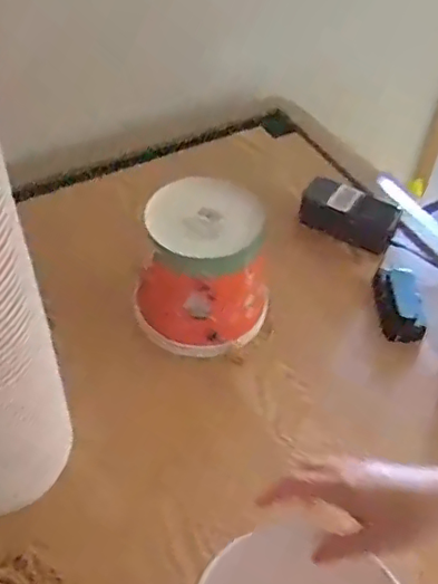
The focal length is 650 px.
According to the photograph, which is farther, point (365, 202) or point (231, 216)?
point (365, 202)

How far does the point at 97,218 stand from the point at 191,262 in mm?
386

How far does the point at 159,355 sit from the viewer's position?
2.468 feet

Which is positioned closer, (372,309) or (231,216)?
(231,216)

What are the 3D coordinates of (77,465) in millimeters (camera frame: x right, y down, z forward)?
(-145, 178, 650)

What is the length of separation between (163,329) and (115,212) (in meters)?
0.318

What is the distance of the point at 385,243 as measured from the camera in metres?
0.871

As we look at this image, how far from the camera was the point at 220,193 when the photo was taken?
712 mm

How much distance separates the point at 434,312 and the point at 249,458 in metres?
0.310

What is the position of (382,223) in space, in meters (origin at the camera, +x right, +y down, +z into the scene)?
(0.219, -0.090, 0.884)

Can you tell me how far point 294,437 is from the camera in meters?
0.712

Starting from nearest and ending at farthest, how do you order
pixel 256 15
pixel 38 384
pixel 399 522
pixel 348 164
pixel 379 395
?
pixel 399 522, pixel 38 384, pixel 379 395, pixel 256 15, pixel 348 164

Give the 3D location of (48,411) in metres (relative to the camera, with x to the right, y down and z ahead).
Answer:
(-0.168, 0.118, 0.626)

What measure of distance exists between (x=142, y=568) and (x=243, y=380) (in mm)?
235

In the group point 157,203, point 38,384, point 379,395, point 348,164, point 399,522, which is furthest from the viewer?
point 348,164

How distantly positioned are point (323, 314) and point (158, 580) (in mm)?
368

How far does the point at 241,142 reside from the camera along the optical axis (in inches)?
40.17

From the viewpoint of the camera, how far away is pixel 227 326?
74.0 cm

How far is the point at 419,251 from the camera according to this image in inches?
34.72

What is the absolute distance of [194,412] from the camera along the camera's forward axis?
710 millimetres

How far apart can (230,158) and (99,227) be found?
9.22 inches

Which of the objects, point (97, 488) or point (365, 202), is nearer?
point (97, 488)

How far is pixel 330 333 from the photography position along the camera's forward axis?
2.597 ft
